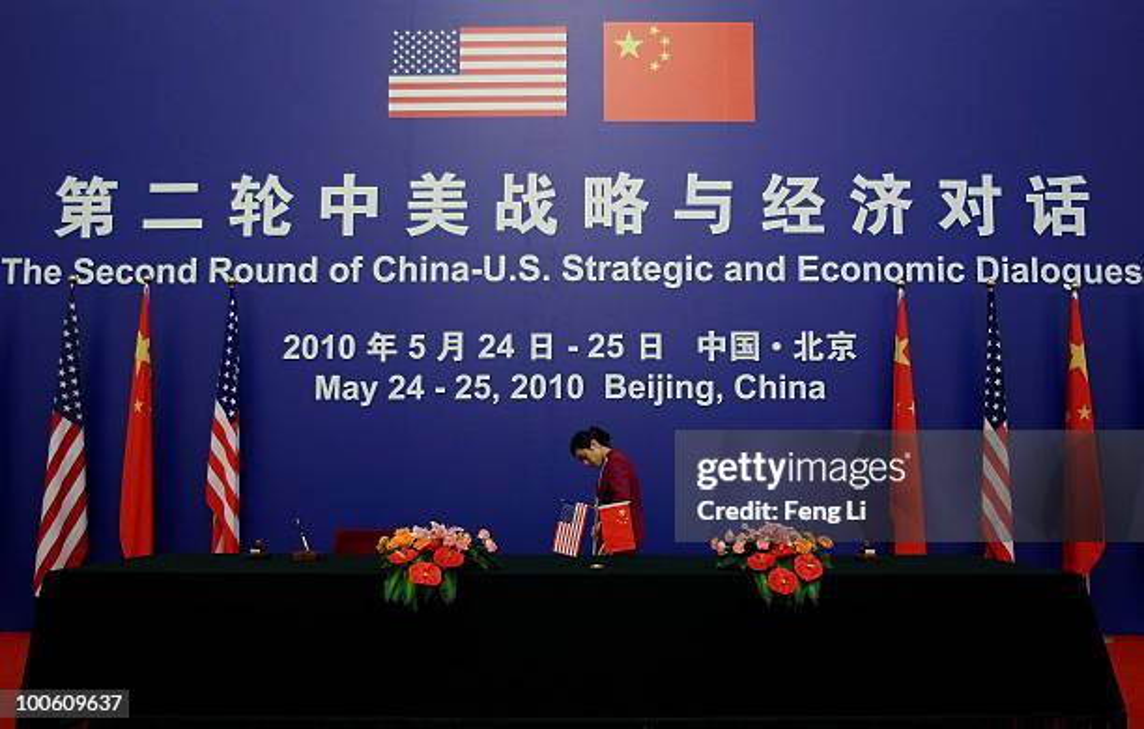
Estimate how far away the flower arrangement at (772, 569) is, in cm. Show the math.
Opposite edges: (709, 541), (826, 572)
Physical span ≈ 36.9 cm
Span in pixels = √((826 - 709)² + (572 - 541)²) = 121 px
Focal length ≈ 1010 px
Depth = focal length × physical span / span in pixels = 1010 × 36.9 / 121 = 308.0 cm
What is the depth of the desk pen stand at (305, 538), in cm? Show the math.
Opposite edges: (295, 517), (312, 560)
Physical span ≈ 16.1 cm
Span in pixels = √((312 - 295)² + (560 - 517)²) = 46 px
Depth = focal length × physical span / span in pixels = 1010 × 16.1 / 46 = 353.5 cm
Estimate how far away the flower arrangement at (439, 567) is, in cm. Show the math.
Opposite edges: (376, 549), (498, 549)
Physical span ≈ 37.3 cm
Span in pixels = 498 - 376 = 122 px
Depth = focal length × physical span / span in pixels = 1010 × 37.3 / 122 = 308.8 cm
